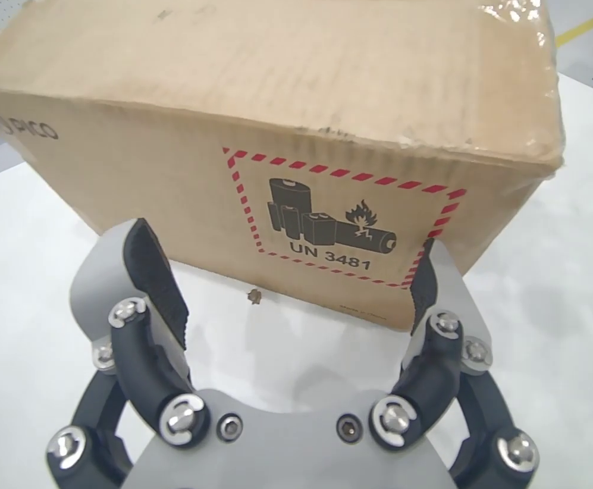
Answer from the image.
From the camera's point of view, which is nearer: the spot at pixel (235, 386) or the spot at pixel (23, 175)?
the spot at pixel (235, 386)
From the camera's point of view, which is nearer: the spot at pixel (355, 326) or the spot at pixel (320, 274)?
the spot at pixel (320, 274)
Work out how far the small brown scrap near (254, 297) is from the camera's viewpoint. I need it in centimetres. A rough figure will do.
24 cm
